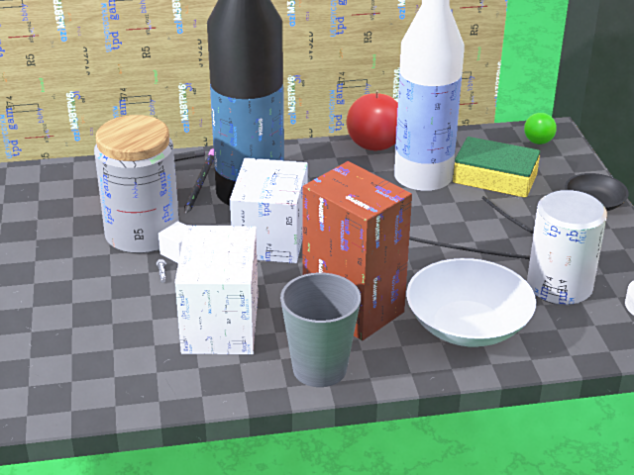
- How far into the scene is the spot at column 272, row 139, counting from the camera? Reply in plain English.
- The spot at column 272, row 139 sits 1.38 metres from the camera.
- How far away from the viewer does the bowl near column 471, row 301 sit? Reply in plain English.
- The z-distance from the camera to the bowl near column 471, row 301 is 1.27 metres.
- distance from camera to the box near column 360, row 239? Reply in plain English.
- The z-distance from the camera to the box near column 360, row 239 is 1.15 metres.
